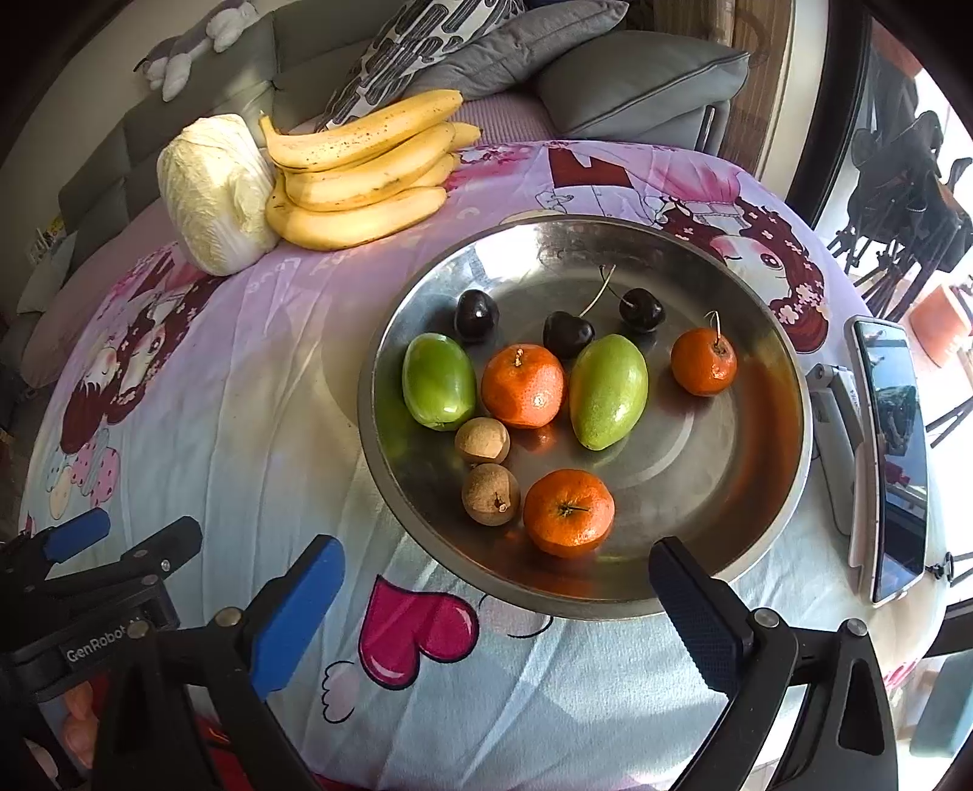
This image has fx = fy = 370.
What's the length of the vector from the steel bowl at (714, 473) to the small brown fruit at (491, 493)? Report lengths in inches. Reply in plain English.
The estimated distance from the small brown fruit at (491, 493) to the steel bowl at (714, 473) is 4.5 inches.
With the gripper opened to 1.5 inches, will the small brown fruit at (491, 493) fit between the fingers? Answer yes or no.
yes
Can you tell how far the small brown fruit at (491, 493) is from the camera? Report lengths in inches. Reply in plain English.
The z-distance from the camera to the small brown fruit at (491, 493) is 6.1 inches.
